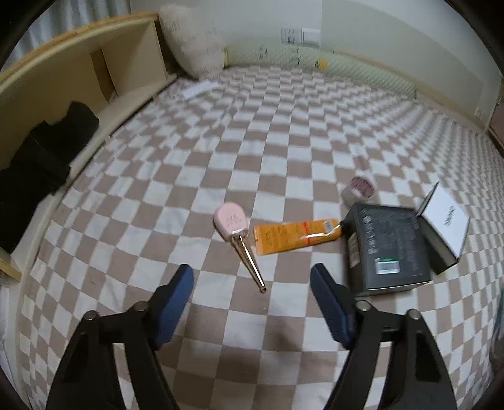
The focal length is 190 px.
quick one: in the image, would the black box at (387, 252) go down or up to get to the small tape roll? up
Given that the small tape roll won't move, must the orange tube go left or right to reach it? right
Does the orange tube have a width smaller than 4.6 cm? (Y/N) Y.
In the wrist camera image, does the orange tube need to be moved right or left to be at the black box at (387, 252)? right
